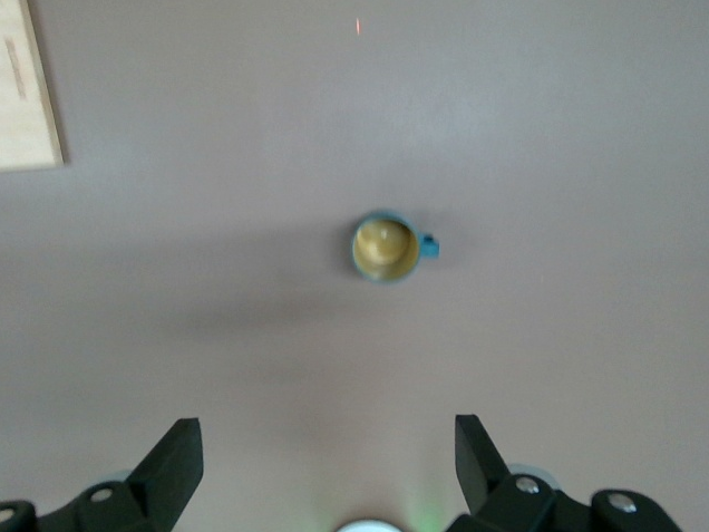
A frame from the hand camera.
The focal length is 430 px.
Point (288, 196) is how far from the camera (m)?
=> about 0.584 meters
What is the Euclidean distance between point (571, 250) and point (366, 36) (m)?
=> about 0.389 meters
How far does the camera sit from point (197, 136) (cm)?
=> about 57.0 centimeters
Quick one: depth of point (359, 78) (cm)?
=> about 54.4 centimeters
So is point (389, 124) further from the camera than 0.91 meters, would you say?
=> no
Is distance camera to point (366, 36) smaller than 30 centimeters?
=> no
